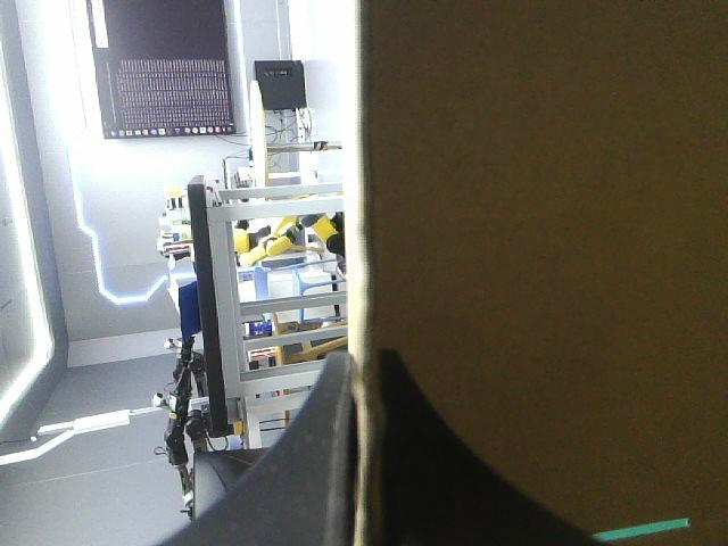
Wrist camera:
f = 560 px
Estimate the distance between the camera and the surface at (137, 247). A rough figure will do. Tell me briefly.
Around 588cm.
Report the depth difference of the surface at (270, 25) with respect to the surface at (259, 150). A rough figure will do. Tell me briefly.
Roughly 182cm farther from the camera.
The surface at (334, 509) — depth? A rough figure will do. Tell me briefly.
Its depth is about 7cm.
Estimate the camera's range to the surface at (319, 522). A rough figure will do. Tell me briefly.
It's 6cm away.
